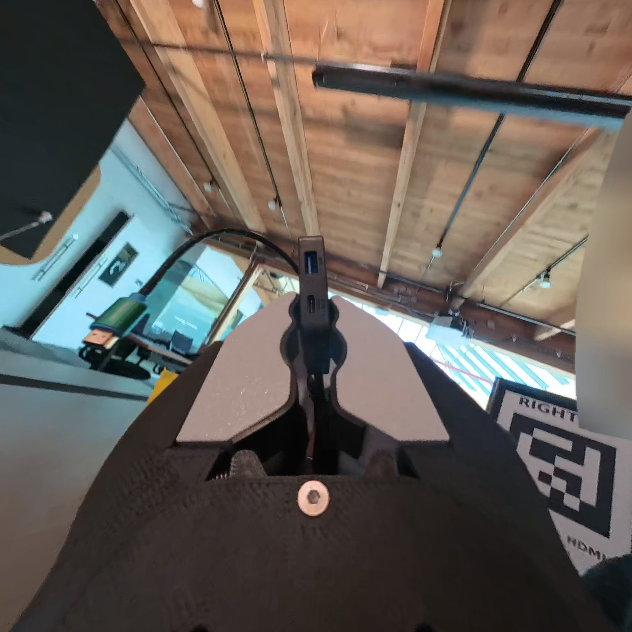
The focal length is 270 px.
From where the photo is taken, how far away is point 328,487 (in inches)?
2.02

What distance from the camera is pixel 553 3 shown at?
1.51 m

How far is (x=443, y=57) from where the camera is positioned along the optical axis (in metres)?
1.93

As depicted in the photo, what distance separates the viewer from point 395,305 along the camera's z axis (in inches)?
182.65

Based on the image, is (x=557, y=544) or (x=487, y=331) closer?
(x=557, y=544)

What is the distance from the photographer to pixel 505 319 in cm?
424.2

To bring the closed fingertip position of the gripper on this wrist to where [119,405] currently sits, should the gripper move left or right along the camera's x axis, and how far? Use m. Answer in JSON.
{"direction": "left", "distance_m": 0.388}

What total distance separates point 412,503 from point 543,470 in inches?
25.63

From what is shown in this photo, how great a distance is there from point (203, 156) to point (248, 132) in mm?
1177

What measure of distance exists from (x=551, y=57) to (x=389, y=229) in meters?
1.80

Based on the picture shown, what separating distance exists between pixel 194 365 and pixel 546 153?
123.30 inches

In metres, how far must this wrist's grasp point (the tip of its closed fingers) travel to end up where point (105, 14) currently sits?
4.64

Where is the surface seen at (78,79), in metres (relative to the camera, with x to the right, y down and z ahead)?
(-0.384, -0.382, 0.428)

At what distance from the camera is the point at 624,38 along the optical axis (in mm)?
1522

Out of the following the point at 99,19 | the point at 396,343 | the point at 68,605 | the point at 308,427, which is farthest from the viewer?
the point at 99,19

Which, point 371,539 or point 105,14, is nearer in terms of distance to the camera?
point 371,539

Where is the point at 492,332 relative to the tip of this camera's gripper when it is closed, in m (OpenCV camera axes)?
(2.805, 0.273, 4.060)

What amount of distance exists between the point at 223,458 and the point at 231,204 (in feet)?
18.08

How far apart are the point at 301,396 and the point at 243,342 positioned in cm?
6.3

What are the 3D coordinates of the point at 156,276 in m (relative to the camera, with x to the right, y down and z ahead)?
(-0.165, -0.041, 0.275)

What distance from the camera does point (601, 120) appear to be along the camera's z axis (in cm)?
153.1

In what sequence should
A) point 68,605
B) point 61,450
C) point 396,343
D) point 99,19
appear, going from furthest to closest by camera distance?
point 99,19
point 61,450
point 396,343
point 68,605

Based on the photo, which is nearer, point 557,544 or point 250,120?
point 557,544

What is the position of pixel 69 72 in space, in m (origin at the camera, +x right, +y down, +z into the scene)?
(-0.386, -0.380, 0.415)

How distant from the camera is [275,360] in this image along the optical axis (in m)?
0.09

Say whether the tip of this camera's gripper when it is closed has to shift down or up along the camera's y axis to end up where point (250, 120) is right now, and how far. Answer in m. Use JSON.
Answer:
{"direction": "up", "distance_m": 2.316}

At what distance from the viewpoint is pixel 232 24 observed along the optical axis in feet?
7.70
